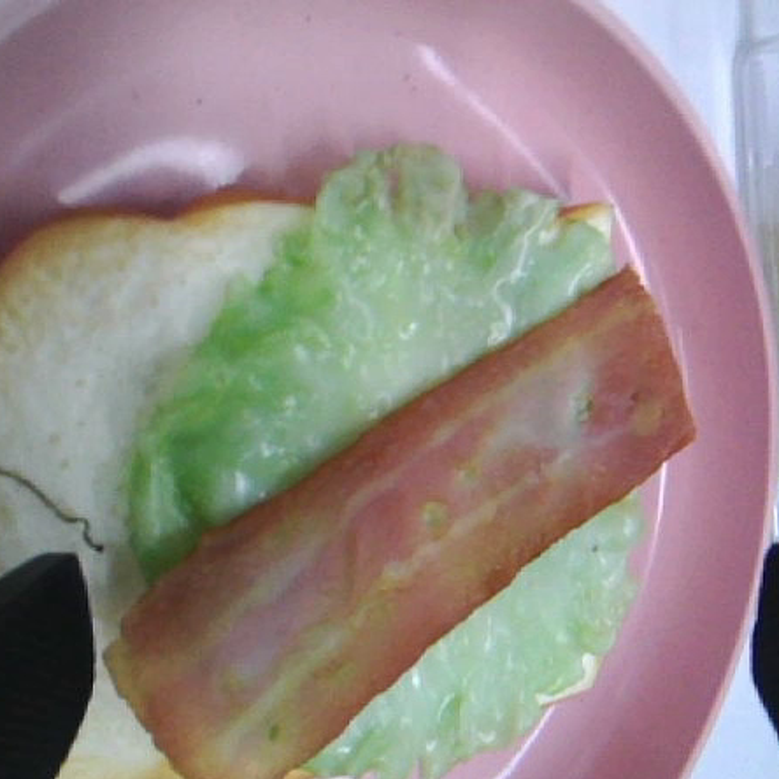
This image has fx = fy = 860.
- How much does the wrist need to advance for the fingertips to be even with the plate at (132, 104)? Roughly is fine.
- Around 44 mm forward.
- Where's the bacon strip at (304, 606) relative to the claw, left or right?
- My answer: left.
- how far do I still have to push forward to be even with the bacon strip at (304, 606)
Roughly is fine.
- Around 21 mm to go.
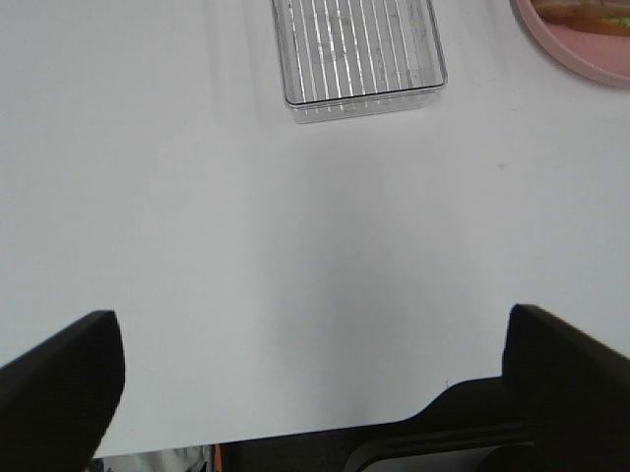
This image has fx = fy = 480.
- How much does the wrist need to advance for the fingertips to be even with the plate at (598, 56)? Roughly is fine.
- Around 357 mm forward.
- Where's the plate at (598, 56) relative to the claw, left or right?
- My answer: right.
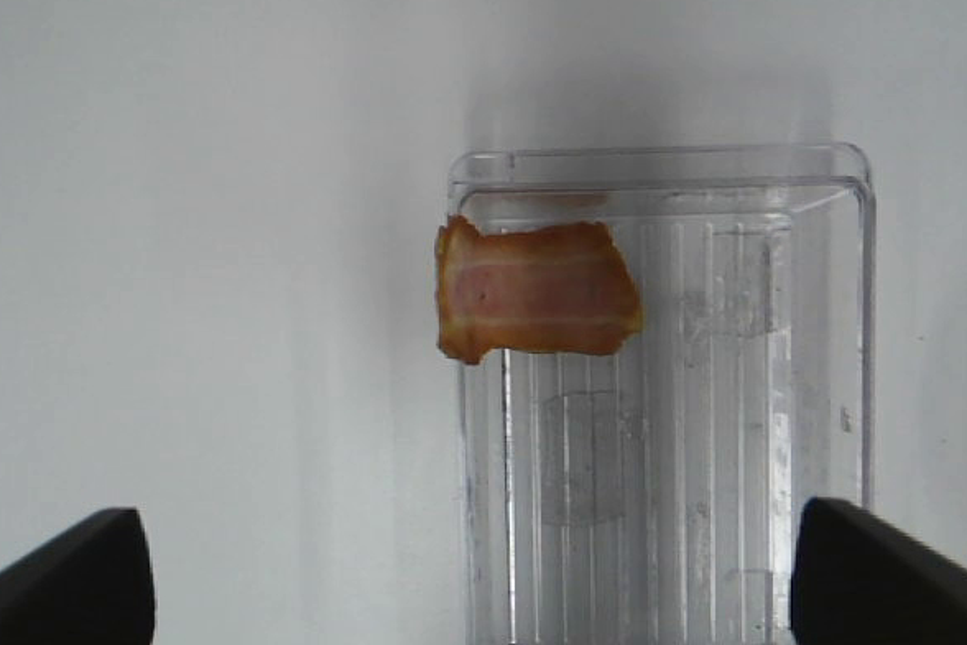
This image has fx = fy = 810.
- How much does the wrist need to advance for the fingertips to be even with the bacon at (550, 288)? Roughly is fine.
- Around 191 mm forward.
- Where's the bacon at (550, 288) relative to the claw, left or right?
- My answer: right.
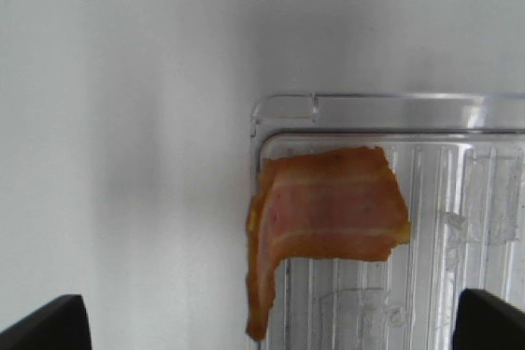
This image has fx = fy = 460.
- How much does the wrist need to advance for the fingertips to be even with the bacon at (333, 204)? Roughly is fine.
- Around 80 mm forward.
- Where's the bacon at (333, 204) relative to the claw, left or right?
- My answer: right.
